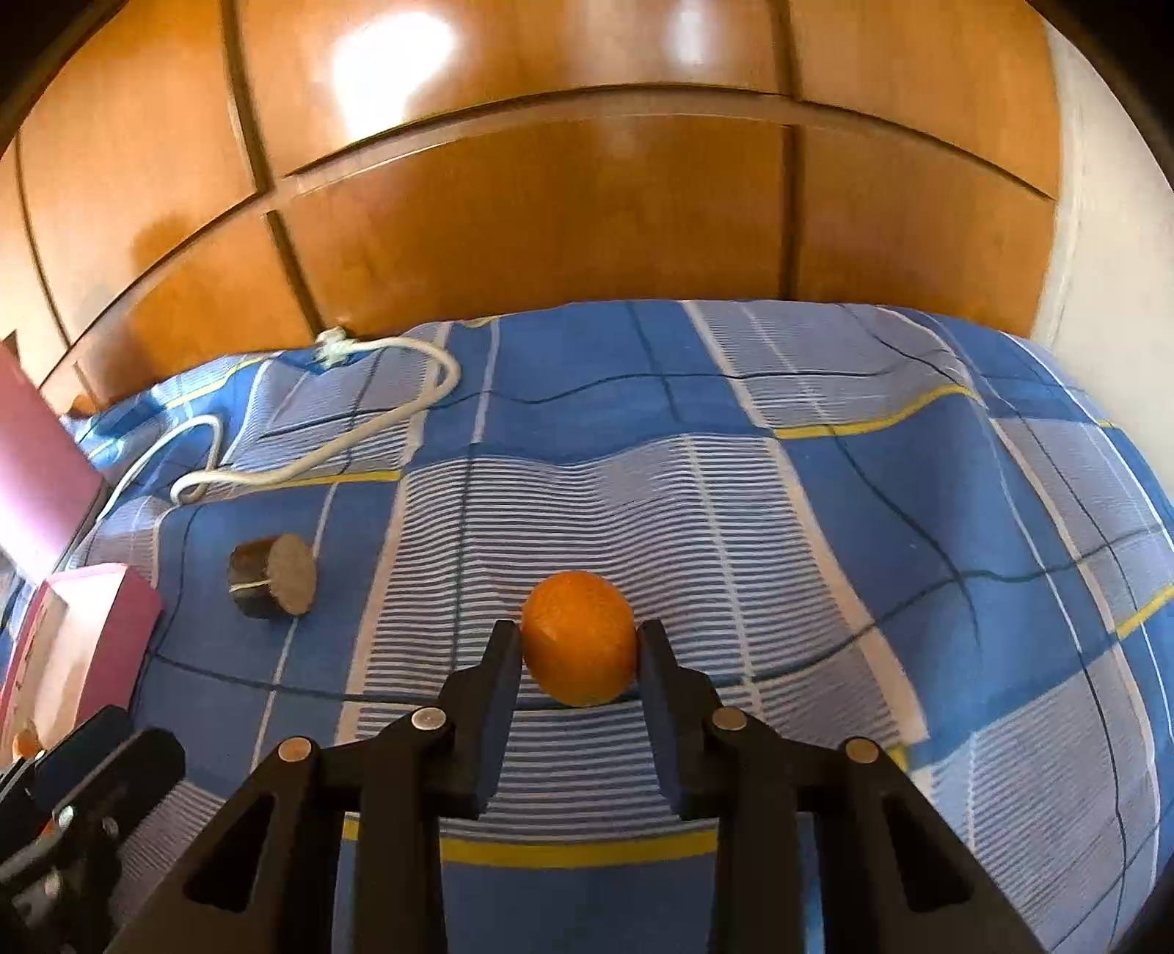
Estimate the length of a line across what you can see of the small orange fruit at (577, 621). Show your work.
Actual size: about 3.7 cm
Edge pixels: (573, 571), (584, 705)
Size in the image = sqrt((584 - 573)^2 + (705 - 571)^2) = 134 px
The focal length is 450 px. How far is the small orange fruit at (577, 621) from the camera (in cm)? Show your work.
Distance from the camera = focal length * actual size / size in the image = 450 * 3.7 / 134 = 12.4 cm
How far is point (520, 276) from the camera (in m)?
0.297
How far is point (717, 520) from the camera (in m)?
0.162
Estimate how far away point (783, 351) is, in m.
0.236
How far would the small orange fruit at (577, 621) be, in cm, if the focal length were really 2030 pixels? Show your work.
Distance from the camera = focal length * actual size / size in the image = 2030 * 3.7 / 134 = 56.1 cm
